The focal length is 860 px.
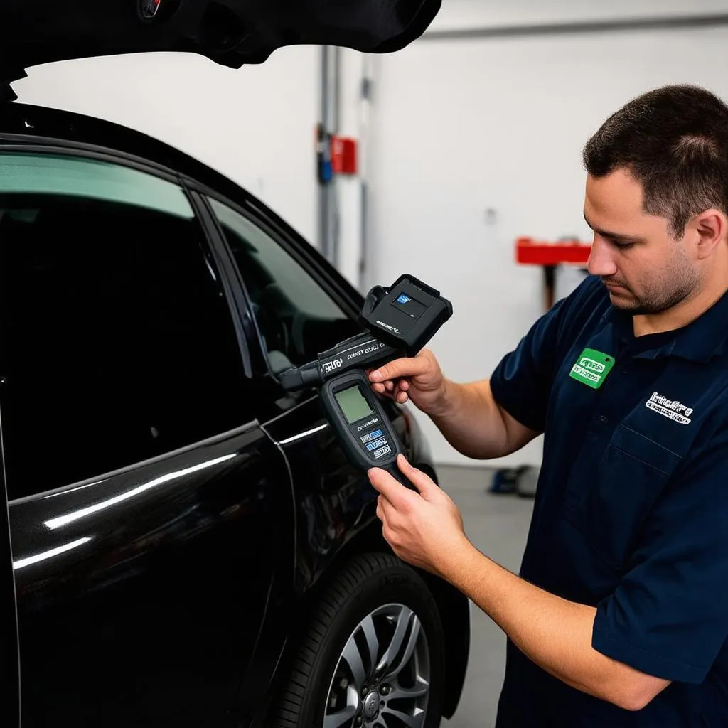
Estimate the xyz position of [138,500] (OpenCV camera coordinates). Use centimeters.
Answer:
(-36, 22, 138)

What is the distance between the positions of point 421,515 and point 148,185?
2.84 feet

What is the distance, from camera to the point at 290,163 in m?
4.95

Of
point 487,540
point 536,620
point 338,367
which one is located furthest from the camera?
point 487,540

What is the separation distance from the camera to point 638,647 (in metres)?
1.10

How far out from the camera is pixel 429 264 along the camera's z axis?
5055 mm

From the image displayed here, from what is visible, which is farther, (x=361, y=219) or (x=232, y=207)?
(x=361, y=219)

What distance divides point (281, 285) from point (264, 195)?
3123 millimetres

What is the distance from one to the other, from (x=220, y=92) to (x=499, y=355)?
2.19 m

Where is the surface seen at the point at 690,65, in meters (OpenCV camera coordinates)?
(1.70, -1.55, 4.49)

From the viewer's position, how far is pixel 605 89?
15.1 ft

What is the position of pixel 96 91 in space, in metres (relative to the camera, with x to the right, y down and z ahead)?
(-1.46, -1.49, 4.71)

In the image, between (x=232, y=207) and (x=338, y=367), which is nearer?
(x=338, y=367)

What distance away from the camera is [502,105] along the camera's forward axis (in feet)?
15.6

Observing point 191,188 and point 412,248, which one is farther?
point 412,248

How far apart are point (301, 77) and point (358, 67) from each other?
34 centimetres

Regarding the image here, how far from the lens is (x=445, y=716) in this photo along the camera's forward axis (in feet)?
7.59

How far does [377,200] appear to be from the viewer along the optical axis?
508 centimetres

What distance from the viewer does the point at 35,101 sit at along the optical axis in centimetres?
450

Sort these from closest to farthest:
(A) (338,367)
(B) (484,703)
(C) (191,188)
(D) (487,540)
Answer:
(A) (338,367) < (C) (191,188) < (B) (484,703) < (D) (487,540)

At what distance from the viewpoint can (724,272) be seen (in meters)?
1.20

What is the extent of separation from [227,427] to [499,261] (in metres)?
3.53

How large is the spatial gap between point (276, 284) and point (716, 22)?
350 centimetres
